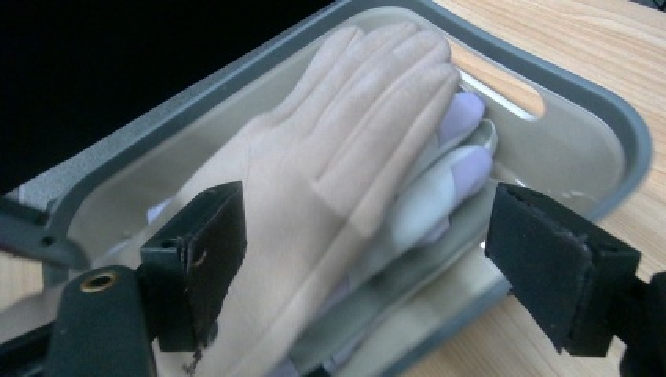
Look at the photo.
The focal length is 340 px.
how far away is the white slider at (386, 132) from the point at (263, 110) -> This image doesn't seem to have a white slider in it.
